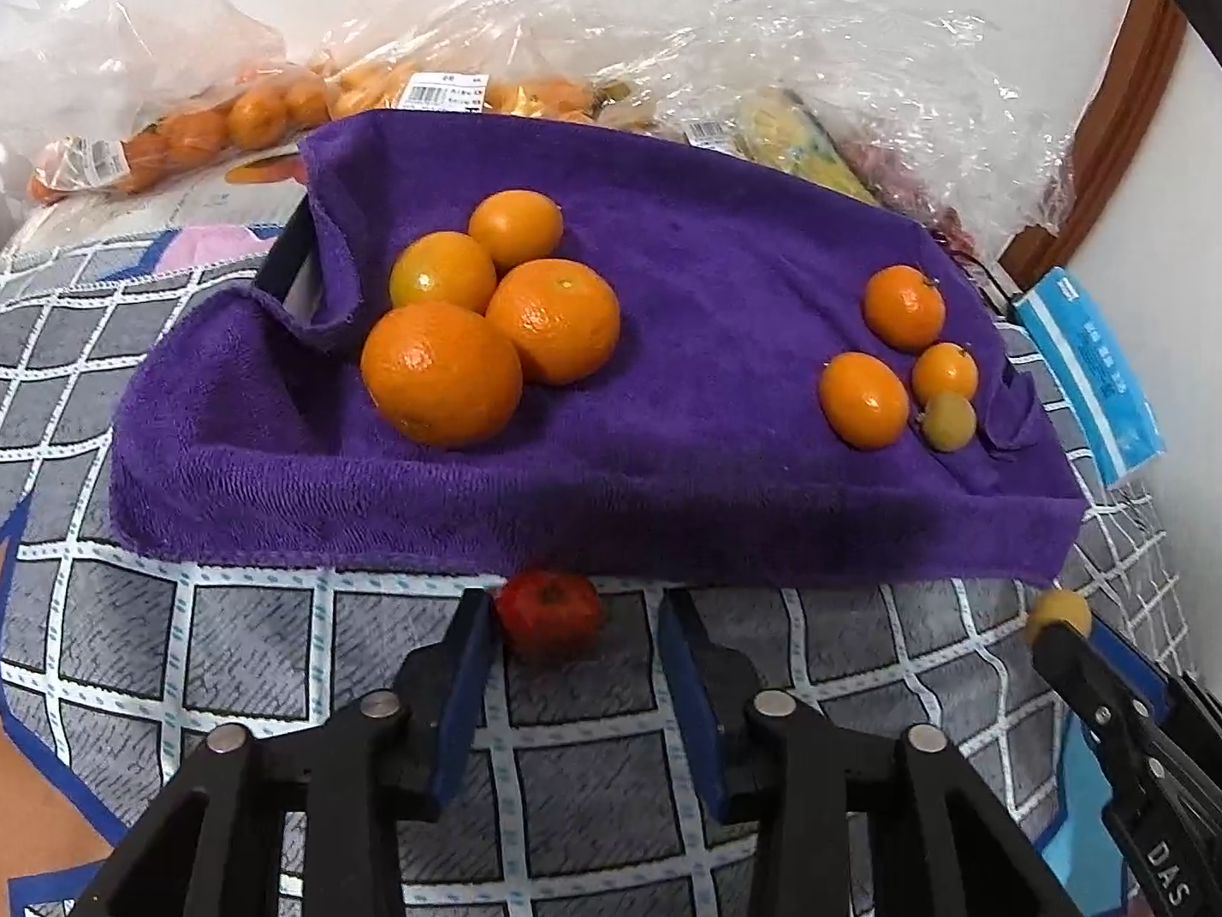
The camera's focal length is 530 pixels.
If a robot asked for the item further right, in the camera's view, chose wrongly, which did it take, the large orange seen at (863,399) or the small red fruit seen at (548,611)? the small red fruit
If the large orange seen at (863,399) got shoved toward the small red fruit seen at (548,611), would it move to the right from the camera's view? no
